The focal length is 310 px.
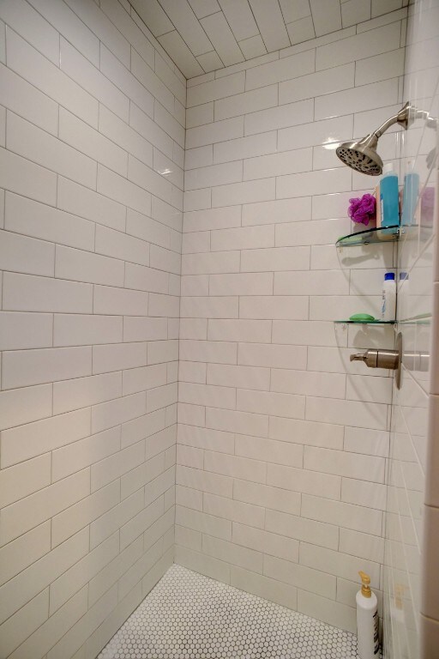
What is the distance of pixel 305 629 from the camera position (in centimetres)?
128

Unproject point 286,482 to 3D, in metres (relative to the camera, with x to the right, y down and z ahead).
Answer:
(0.30, 0.67, 1.38)

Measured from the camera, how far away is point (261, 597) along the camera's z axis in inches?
56.3

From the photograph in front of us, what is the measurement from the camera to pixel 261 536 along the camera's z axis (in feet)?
4.68

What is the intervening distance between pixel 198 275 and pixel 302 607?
155cm

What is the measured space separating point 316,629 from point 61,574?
105cm

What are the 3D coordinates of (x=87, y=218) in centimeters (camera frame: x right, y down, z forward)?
(-45, -38, 106)

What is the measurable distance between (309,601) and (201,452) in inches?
29.9

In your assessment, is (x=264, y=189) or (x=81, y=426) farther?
(x=264, y=189)

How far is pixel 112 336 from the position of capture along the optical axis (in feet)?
3.88

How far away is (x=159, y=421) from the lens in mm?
1482

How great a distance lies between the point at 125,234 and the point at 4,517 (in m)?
0.98

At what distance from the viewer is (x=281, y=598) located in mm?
1392

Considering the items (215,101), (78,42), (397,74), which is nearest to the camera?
(78,42)

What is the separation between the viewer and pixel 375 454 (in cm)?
123

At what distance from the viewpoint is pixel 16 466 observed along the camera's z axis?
862 millimetres

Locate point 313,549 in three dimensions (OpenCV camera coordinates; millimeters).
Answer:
(397, 930, 1328)

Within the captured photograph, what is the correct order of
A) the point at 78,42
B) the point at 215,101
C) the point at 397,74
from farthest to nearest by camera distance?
the point at 215,101 > the point at 397,74 > the point at 78,42

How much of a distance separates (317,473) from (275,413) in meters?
0.30

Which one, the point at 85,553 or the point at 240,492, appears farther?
the point at 240,492

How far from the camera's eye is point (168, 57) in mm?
1446

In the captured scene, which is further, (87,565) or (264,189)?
(264,189)

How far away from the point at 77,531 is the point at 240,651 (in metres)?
0.79
